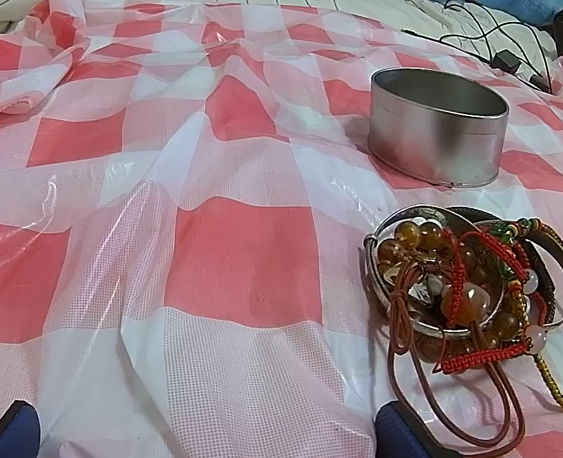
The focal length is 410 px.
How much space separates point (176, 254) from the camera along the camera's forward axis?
13.5 centimetres

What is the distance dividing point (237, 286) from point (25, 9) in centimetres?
66.8

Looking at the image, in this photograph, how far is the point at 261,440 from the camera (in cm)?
9.0

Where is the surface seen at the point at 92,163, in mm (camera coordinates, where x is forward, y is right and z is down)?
(178, -87, -33)

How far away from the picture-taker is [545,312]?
0.485 ft

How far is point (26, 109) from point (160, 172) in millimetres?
132

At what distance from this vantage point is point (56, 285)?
0.126 meters

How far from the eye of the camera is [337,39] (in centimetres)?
50.2

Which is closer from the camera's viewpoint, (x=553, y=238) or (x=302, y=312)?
(x=302, y=312)

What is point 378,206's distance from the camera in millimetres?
198

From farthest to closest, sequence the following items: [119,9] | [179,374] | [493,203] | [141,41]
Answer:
[119,9], [141,41], [493,203], [179,374]

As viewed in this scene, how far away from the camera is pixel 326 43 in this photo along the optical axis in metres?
0.487

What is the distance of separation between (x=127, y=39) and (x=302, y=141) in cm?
31.0

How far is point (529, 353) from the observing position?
0.413 feet

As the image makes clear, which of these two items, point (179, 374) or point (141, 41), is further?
point (141, 41)

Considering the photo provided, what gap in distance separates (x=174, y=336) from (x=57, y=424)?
1.66 inches

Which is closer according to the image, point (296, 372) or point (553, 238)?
point (296, 372)

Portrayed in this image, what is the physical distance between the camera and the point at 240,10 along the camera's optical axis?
1.718ft

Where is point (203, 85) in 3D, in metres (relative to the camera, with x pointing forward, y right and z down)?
(0.242, -0.045, -0.090)

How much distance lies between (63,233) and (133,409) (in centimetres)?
8.2

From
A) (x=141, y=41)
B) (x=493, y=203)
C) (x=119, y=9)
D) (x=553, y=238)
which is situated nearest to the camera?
(x=553, y=238)

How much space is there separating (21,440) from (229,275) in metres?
0.082

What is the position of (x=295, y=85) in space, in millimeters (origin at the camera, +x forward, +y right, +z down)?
(326, 15, -118)
